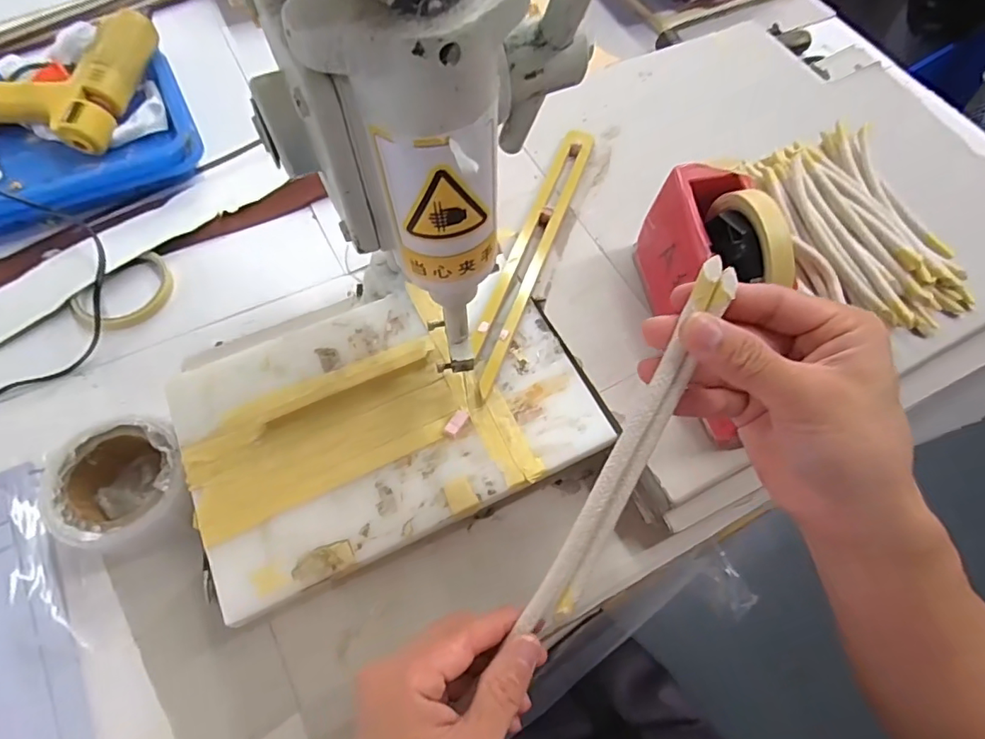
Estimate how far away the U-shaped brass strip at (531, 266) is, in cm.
47.8
